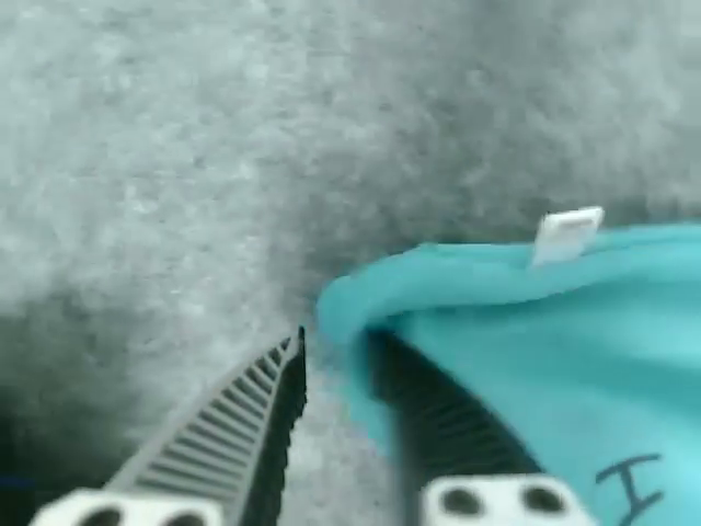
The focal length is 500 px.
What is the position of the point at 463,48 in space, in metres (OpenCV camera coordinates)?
(0.039, -0.067, 0.158)

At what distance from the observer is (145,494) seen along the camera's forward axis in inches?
3.05

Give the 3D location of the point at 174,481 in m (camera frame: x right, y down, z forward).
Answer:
(-0.027, 0.036, 0.081)

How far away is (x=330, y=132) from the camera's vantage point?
6.43 inches

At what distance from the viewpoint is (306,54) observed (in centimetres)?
15.8

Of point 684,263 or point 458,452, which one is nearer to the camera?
point 458,452

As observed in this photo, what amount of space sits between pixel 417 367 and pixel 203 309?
88 millimetres

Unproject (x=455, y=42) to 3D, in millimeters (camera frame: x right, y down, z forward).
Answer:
(36, -69, 157)

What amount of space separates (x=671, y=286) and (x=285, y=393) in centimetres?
12.7

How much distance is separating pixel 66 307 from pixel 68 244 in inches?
0.87

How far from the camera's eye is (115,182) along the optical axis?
166 millimetres

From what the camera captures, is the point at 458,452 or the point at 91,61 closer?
the point at 458,452

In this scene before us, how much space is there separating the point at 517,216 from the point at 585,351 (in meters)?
0.050

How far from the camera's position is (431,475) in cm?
8.3

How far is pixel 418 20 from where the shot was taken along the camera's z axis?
0.513 ft

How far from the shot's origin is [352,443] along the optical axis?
0.183 metres

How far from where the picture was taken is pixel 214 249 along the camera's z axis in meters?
0.170

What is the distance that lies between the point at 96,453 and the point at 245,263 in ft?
0.302

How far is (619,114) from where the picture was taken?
16.2 centimetres

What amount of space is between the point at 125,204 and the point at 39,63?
5.0cm

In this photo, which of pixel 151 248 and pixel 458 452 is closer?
pixel 458 452
